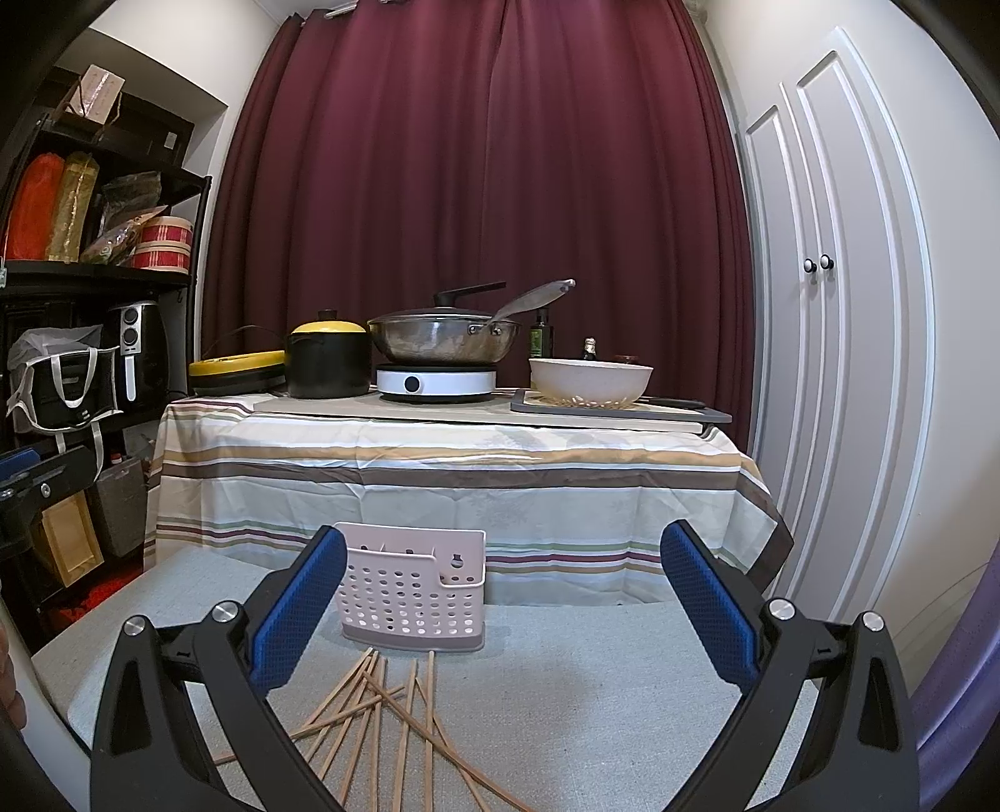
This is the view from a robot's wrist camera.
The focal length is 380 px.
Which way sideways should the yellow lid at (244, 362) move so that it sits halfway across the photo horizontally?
Right.
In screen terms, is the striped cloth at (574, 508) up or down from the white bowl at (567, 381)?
Down.
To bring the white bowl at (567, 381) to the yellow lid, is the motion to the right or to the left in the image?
Left.
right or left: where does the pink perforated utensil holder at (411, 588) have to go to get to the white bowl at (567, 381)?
Right.
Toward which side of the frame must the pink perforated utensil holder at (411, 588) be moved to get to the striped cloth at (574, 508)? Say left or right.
Right.
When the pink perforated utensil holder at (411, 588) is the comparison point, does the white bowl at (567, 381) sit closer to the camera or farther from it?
Farther.
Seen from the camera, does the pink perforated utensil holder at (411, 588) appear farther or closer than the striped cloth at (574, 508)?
Closer.
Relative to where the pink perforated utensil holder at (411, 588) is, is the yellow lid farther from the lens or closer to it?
Farther.
